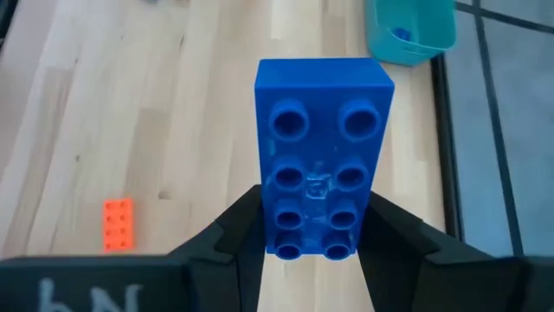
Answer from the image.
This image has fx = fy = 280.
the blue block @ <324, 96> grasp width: 31 millimetres
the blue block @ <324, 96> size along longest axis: 61 millimetres
